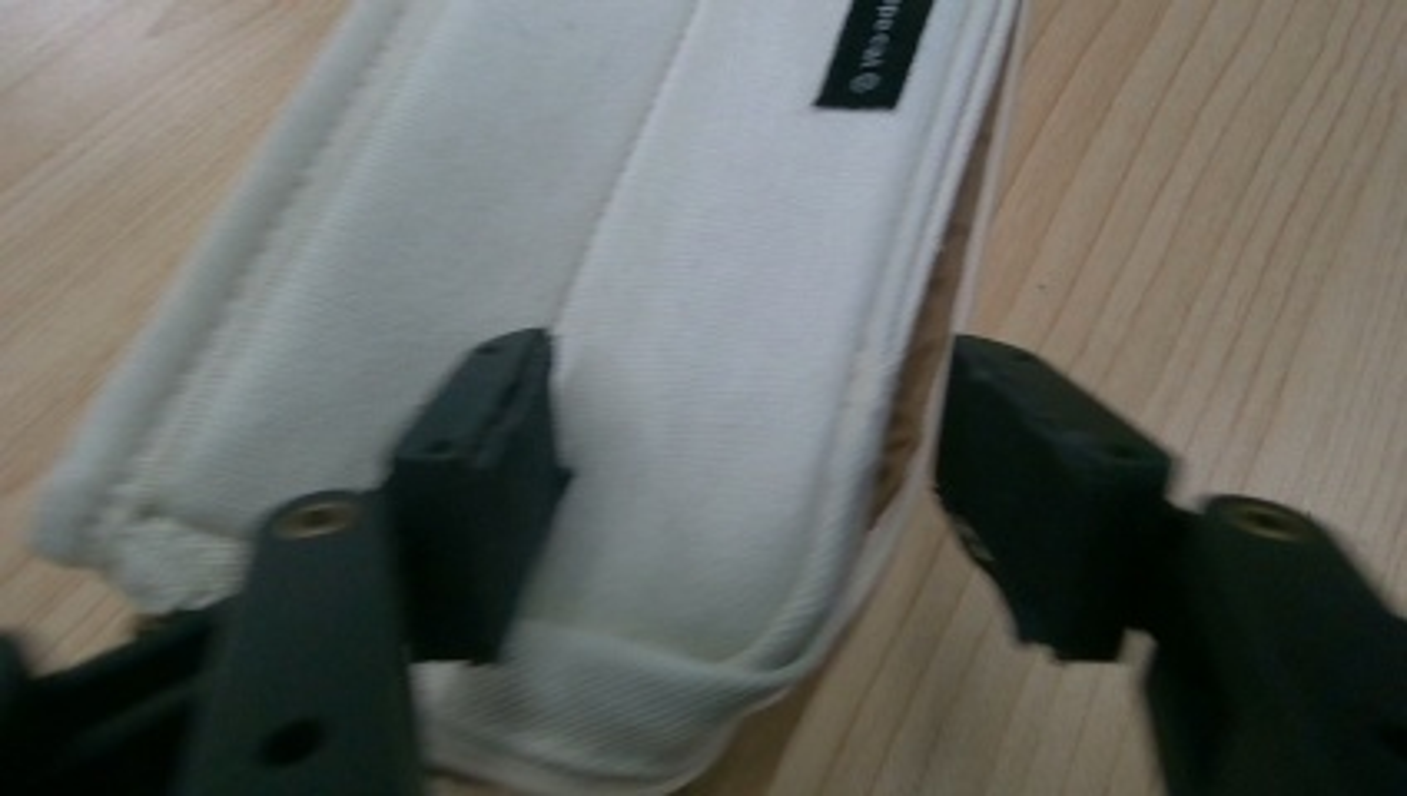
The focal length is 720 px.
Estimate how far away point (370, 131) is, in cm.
13.3
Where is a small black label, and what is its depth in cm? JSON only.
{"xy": [877, 74], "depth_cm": 14.2}
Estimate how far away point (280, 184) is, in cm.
12.6
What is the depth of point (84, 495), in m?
0.101
